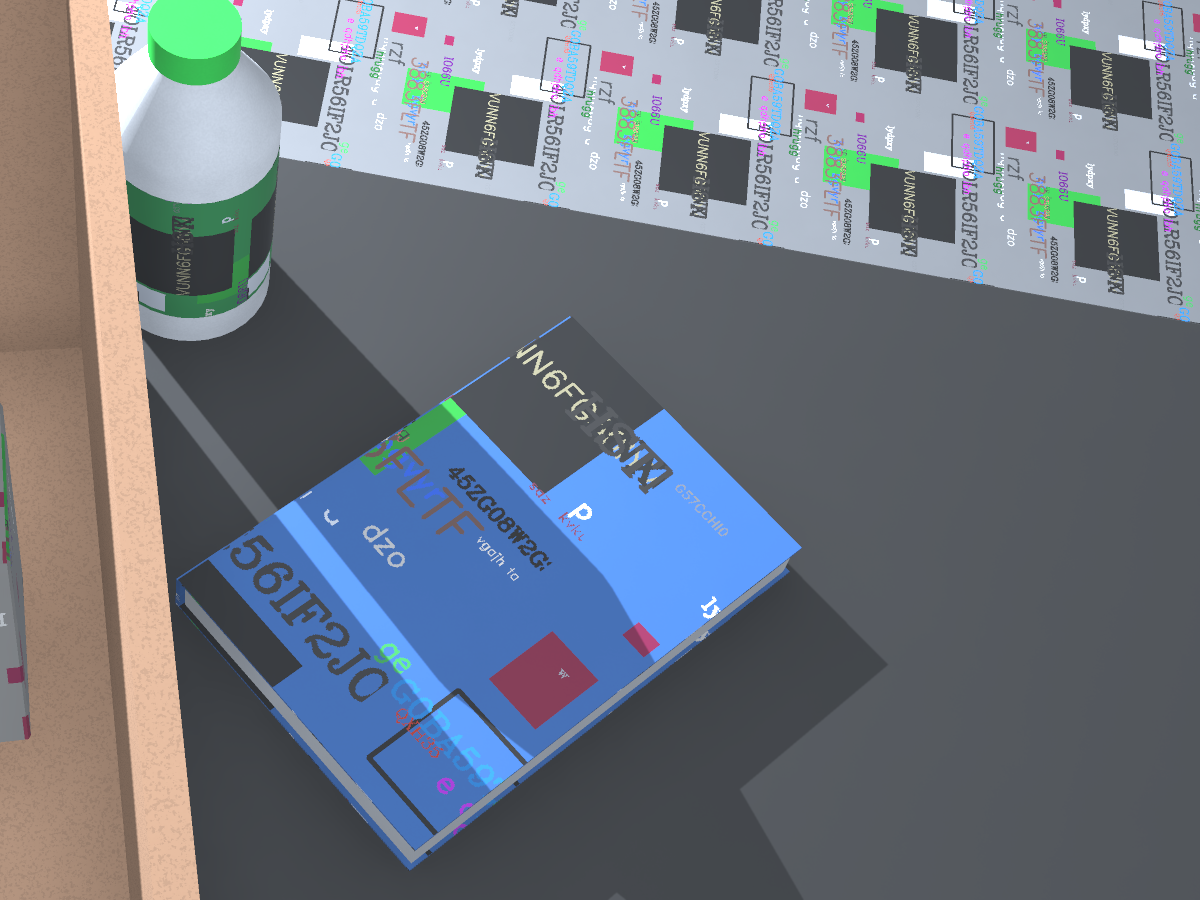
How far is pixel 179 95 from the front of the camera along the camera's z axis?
0.74 metres

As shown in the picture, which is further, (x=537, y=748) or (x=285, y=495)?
(x=285, y=495)

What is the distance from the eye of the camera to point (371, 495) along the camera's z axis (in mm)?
788

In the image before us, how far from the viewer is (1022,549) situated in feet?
2.77

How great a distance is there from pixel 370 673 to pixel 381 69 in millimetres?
1182

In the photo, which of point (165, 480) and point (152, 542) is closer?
point (152, 542)

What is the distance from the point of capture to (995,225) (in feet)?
6.20

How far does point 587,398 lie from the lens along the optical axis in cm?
82.5

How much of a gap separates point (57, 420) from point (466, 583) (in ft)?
0.52

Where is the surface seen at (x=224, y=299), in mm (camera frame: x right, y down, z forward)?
(-135, -54, 815)

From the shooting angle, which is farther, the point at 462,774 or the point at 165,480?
the point at 165,480

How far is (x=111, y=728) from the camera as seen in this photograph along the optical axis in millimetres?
745

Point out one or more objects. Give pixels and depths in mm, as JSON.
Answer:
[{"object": "book", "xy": [485, 586], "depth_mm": 777}]

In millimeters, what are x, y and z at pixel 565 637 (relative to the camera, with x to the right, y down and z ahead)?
(-12, 64, 772)

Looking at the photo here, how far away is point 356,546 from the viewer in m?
0.78

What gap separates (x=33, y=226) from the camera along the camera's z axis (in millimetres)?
752

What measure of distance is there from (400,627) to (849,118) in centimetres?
124.1

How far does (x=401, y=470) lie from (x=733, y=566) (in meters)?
0.12
